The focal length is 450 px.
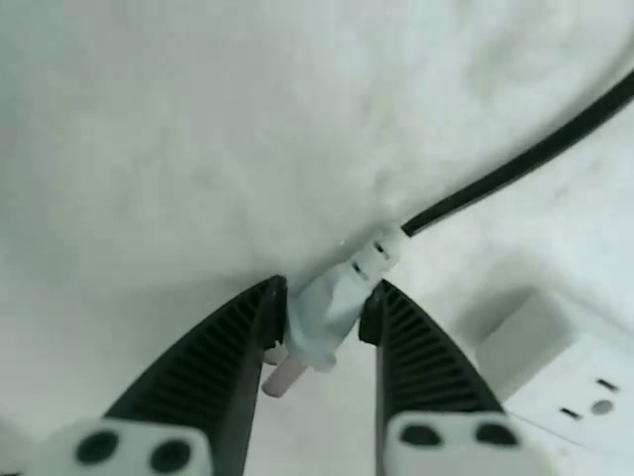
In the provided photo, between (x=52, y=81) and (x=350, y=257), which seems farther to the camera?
(x=350, y=257)

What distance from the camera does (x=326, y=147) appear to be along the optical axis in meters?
0.110

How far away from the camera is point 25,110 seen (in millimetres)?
105

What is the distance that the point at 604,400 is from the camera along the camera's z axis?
126 mm

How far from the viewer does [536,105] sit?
0.106 meters

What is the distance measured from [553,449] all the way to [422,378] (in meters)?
0.097

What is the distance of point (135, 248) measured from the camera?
12.3 centimetres

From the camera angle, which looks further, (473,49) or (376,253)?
(376,253)

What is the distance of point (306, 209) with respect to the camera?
0.118m

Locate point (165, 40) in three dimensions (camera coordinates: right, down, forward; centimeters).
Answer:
(-3.6, -4.4, 9.9)

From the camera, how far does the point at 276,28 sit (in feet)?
0.322

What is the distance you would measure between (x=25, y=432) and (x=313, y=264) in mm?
120

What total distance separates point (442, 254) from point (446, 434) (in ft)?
0.187

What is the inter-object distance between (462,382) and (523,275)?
1.90 inches

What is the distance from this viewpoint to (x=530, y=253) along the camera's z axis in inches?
4.88

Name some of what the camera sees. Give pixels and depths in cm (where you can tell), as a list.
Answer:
- white table [149, 128]: 10.8 cm
- two-prong plug [332, 302]: 12.1 cm
- black cord [514, 165]
- outlet socket [566, 373]: 12.2 cm

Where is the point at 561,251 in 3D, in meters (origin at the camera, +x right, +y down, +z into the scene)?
(0.065, 0.004, 0.124)

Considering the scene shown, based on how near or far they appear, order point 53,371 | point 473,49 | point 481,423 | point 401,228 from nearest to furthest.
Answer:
1. point 481,423
2. point 473,49
3. point 401,228
4. point 53,371
